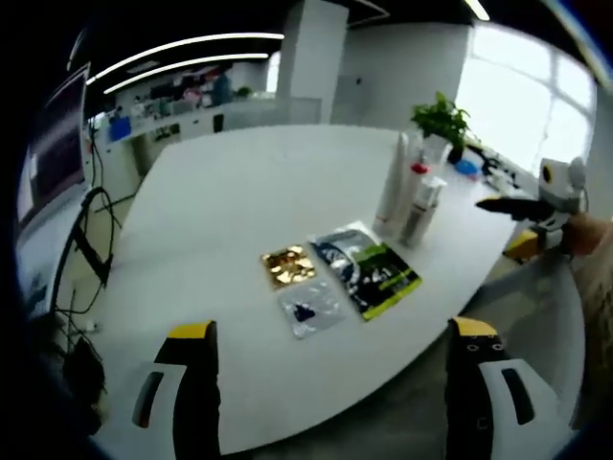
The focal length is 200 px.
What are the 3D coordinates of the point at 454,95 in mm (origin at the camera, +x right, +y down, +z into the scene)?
(1502, -1648, 1594)

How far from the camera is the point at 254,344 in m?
0.187

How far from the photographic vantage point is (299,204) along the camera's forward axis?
39.7cm

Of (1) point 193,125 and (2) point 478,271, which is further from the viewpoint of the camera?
(1) point 193,125

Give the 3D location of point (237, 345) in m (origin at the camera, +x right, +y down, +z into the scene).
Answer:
(-0.096, 0.118, 0.181)

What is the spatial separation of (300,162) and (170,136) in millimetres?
3853

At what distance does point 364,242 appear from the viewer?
12.84 inches

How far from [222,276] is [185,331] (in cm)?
18.4

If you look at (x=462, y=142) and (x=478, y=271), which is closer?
(x=478, y=271)

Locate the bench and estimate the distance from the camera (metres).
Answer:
[239, 202], 0.382 metres

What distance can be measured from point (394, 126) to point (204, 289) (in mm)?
2957

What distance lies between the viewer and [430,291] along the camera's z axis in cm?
26.6

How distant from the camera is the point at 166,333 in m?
0.166

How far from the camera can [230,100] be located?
277.2cm

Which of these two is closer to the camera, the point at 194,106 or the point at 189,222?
the point at 189,222

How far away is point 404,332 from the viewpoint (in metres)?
0.216

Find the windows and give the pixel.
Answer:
[536, 115]

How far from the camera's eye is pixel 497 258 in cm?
34.4

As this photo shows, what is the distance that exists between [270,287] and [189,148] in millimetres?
797
